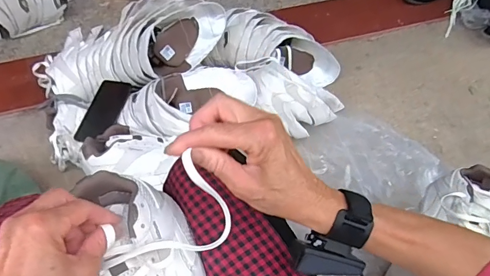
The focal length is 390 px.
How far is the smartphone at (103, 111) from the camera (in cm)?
86.7
